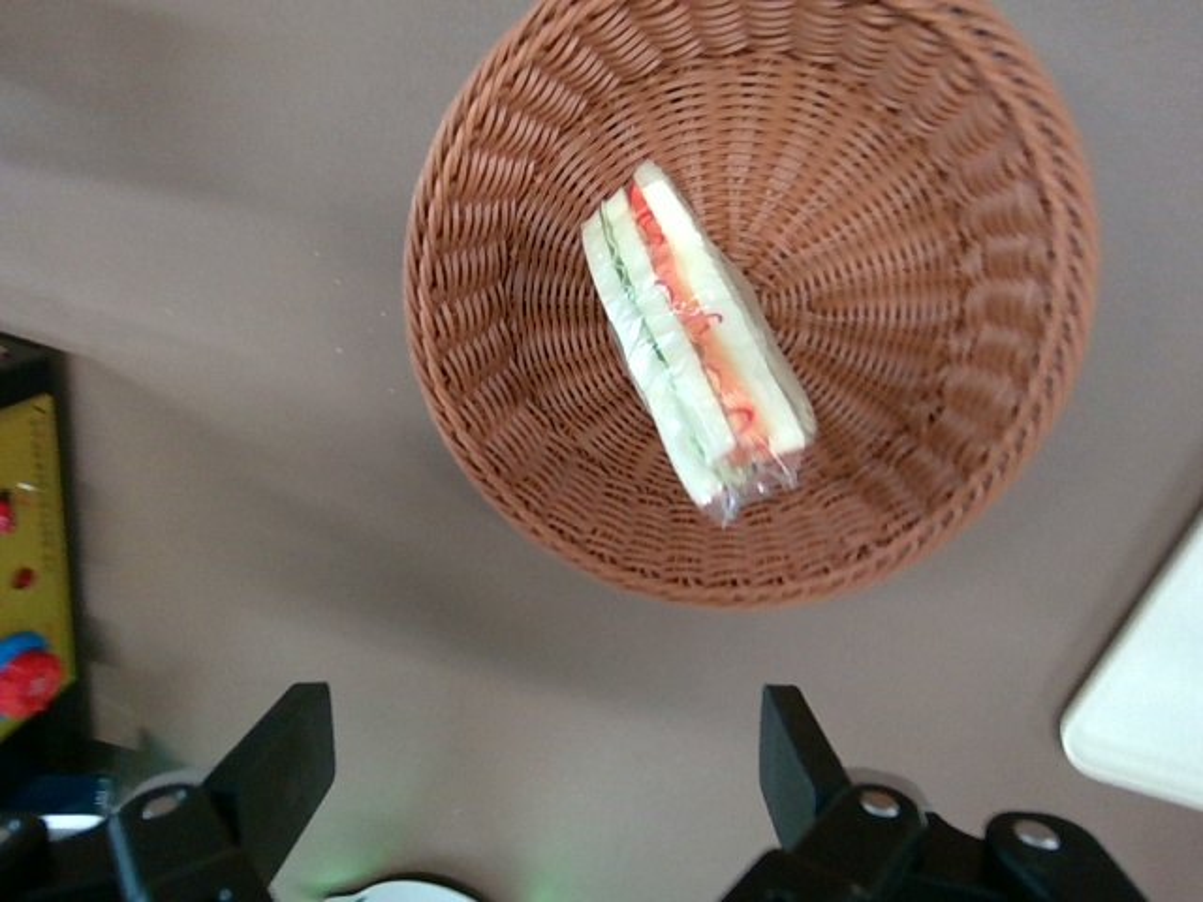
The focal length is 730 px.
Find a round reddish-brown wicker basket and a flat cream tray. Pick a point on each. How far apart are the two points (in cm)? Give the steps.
Round reddish-brown wicker basket: pixel (547, 472), depth ≈ 38.8 cm
Flat cream tray: pixel (1147, 705), depth ≈ 41.6 cm
Offset in the image plane ≈ 36.7 cm
Depth offset = 41.6 - 38.8 = 2.8 cm
Distance = sqrt(offset in the image plane^2 + depth offset^2) = sqrt(36.7^2 + 2.8^2) = 36.8 cm
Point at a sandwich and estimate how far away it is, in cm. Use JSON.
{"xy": [694, 339], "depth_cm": 28.2}
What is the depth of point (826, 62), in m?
0.31
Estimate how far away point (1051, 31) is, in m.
0.30
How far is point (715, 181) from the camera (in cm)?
33.5
